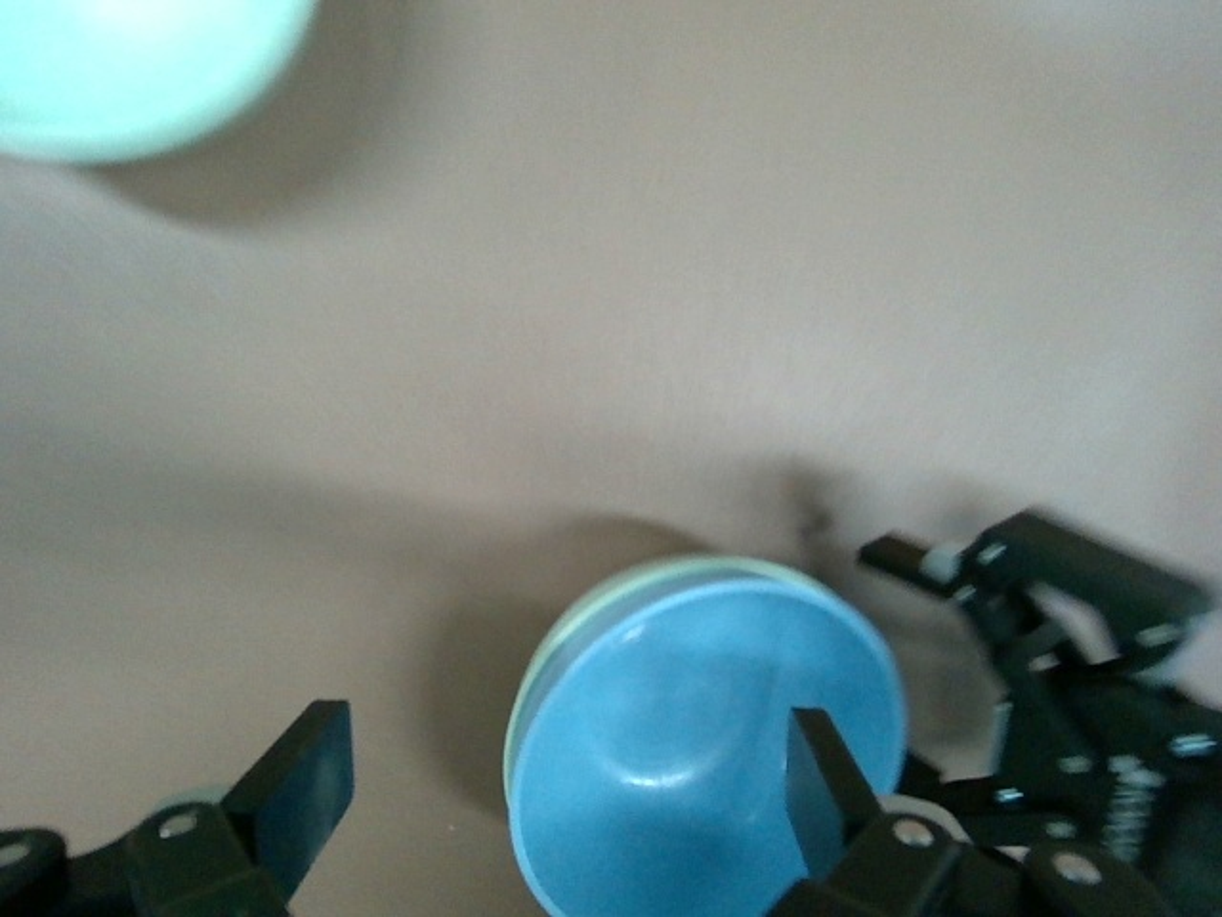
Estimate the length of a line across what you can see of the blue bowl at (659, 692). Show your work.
Physical span: about 12.5 cm
Opposite edges: (508, 737), (904, 737)
Apparent span = 904 - 508 = 396 px
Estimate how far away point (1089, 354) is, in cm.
30.7
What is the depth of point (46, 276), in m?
0.230
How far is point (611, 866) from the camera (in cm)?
24.9
